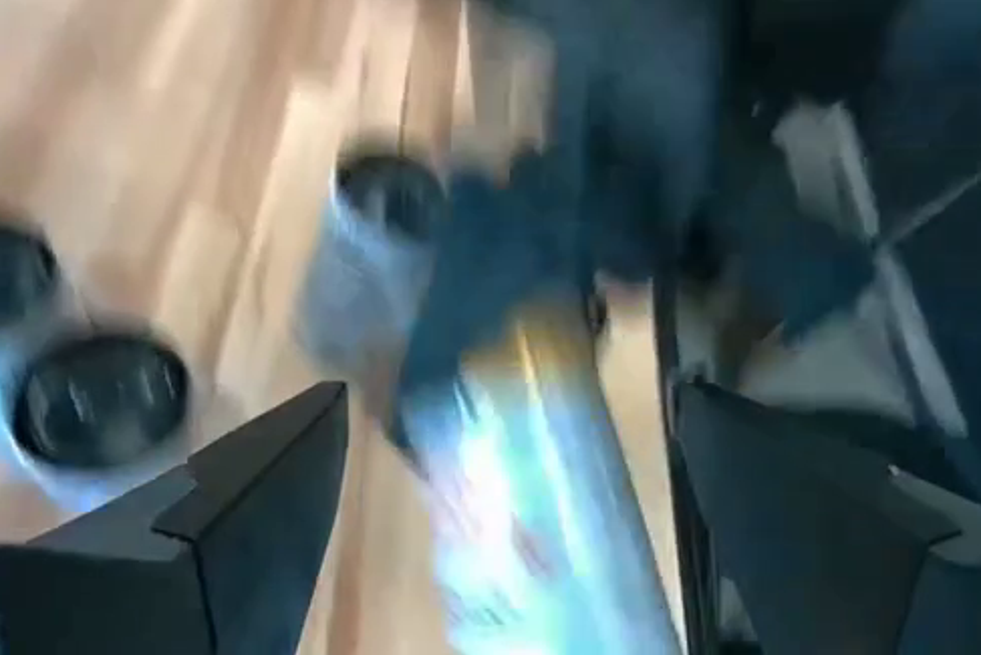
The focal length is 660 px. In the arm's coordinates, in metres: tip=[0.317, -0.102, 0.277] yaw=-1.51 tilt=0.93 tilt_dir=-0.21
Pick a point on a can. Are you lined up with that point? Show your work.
Can: at (522, 476)
Going straight down, the gripper lands at: (303, 601)
Offset right in the image ≈ 0.019 m
Offset up in the image ≈ 0.004 m
Image right, in the arm's axes = (cos(yaw), sin(yaw)) = (cos(-1.51), sin(-1.51)) = (0.061, -0.998)
Image up, in the arm's axes = (-sin(yaw), cos(yaw)) = (0.998, 0.061)
Move = offset right · image right + offset up · image up = 0.019 · (0.061, -0.998) + 0.004 · (0.998, 0.061) = (0.005, -0.019) m
Goal = tip + move = (0.317, -0.102) + (0.005, -0.019) = (0.322, -0.121) m
Distance to move = √(0.005² + (-0.019)²) = 0.01965 m
Lined up (within 0.02 m)? 0.01965 < 0.02, so yes
